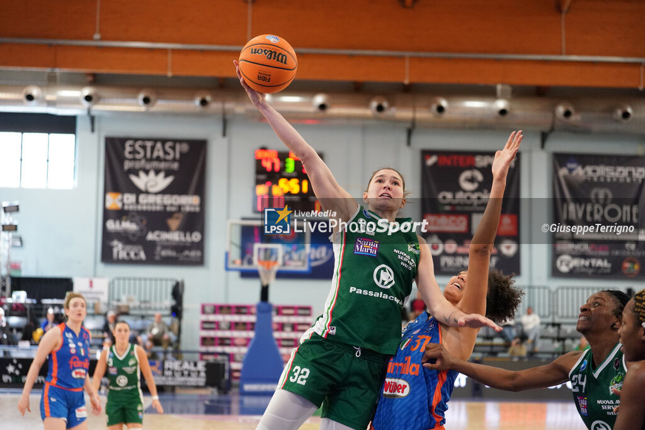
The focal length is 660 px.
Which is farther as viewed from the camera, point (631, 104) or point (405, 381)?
point (631, 104)

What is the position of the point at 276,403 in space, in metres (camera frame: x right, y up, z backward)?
(-0.22, -0.89, -3.12)

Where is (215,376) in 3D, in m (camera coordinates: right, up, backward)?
(-2.02, -3.05, -12.50)

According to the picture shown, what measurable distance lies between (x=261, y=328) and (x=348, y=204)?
913 centimetres

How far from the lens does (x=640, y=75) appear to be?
14.4 m

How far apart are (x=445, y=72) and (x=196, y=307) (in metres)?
7.98

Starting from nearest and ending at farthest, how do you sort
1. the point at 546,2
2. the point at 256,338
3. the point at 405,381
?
the point at 405,381 → the point at 256,338 → the point at 546,2

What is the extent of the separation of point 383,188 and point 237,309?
38.6 feet

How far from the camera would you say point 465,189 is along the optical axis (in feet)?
52.6

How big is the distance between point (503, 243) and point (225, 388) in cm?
771

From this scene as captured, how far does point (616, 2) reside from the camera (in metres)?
14.7

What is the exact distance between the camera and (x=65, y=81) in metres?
16.3

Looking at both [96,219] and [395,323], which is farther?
[96,219]

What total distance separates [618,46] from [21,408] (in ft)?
45.1

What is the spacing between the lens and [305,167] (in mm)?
3342

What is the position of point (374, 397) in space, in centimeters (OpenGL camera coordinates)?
(25, -88, -321)

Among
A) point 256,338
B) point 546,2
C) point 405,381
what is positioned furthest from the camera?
point 546,2

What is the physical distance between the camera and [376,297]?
3.21 metres

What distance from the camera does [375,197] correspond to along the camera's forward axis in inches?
135

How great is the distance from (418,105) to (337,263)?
12.0 metres

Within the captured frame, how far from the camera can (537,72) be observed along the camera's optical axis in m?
14.4

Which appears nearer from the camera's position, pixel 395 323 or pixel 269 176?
pixel 395 323

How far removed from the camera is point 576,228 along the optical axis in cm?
1551
